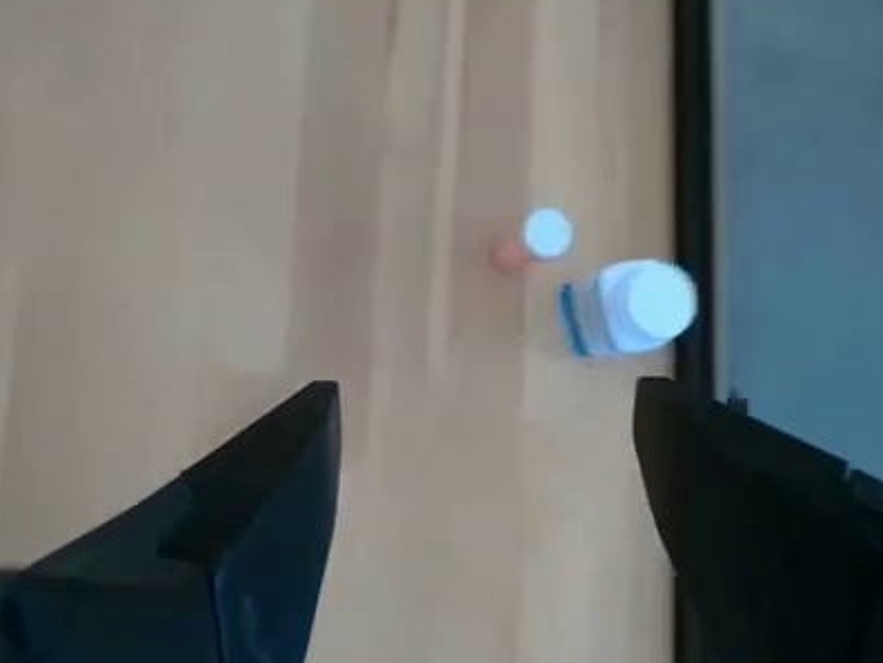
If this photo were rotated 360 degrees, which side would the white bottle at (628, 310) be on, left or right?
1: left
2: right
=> 2
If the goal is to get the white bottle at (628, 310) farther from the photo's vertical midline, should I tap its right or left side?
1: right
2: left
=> 2
